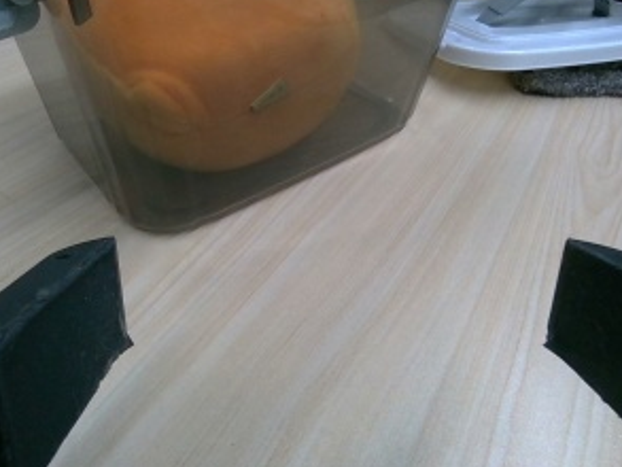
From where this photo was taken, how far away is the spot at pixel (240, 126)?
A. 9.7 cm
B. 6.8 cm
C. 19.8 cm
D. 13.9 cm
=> C
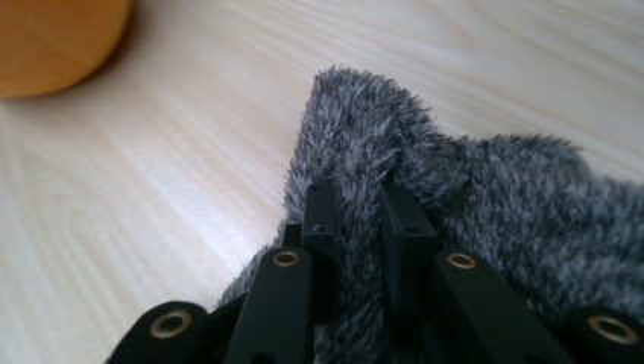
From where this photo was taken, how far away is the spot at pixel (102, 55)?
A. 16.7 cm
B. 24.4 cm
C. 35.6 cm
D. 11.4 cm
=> A
